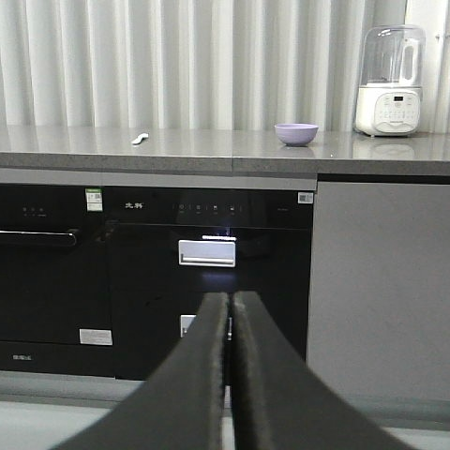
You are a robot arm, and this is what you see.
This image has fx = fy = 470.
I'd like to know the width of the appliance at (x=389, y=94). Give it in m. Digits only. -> 0.22
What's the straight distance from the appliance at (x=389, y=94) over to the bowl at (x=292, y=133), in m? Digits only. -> 0.42
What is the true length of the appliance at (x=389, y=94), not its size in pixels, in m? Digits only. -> 0.36
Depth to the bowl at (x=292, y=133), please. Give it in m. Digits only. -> 1.38
